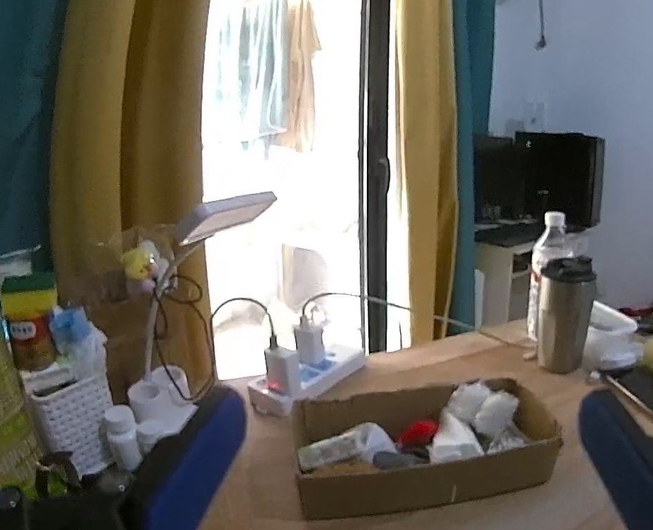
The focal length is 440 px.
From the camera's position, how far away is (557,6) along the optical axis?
1.863 metres

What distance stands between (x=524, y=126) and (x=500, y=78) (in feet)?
1.093

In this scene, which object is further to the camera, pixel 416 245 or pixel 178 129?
pixel 416 245

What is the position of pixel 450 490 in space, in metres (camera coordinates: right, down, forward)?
(0.110, 0.214, 0.358)

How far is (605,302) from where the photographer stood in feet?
6.714

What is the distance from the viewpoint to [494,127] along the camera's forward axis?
7.256 ft

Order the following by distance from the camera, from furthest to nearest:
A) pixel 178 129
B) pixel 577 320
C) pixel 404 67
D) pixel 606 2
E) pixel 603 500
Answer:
pixel 606 2
pixel 404 67
pixel 178 129
pixel 577 320
pixel 603 500

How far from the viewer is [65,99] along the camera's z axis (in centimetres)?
53.2

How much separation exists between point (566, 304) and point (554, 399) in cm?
13.8

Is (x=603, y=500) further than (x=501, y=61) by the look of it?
No

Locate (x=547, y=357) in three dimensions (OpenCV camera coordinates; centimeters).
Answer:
(33.2, 14.3, 58.7)

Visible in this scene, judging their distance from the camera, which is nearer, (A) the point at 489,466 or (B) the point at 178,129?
(A) the point at 489,466

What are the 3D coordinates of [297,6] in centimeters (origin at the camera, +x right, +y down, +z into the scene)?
(-17.4, -113.6, 168.3)

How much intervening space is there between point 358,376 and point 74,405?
410mm

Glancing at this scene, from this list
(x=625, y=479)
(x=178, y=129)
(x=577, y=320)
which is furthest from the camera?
(x=178, y=129)

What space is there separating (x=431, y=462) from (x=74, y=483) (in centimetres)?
39.4

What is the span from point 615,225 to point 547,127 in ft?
2.150

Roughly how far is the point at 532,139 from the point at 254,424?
195.7 cm

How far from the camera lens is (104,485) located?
77 mm

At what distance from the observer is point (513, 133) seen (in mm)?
2115

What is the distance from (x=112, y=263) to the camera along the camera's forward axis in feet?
1.844

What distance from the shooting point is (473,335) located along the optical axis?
2.458ft

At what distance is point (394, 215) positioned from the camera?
1.503m
